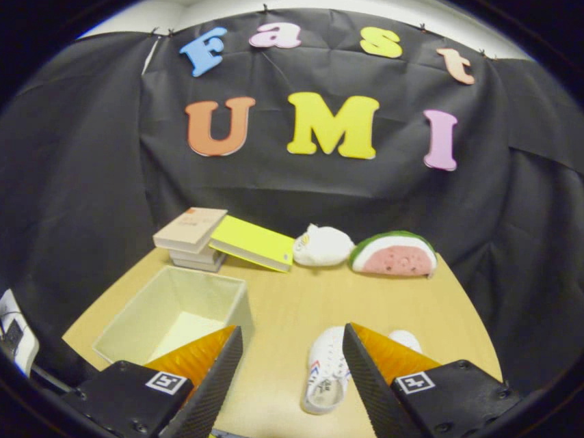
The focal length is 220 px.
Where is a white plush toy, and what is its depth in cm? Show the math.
Position in the image: (322, 247)
Edges: (294, 243), (351, 251)
Size in pixels = √((351 - 294)² + (251 - 243)²) = 58 px
Actual size ≈ 18.4 cm
Distance from the camera = focal length × actual size / size in pixels = 220 × 18.4 / 58 = 69.8 cm
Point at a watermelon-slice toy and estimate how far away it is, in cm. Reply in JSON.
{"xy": [394, 254], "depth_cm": 62.0}
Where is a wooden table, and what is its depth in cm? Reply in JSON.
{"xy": [303, 300], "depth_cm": 55.9}
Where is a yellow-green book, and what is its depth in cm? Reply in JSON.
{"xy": [254, 242], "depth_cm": 67.3}
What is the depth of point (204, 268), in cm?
63.6
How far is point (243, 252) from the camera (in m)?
0.63
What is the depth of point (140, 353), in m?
0.29
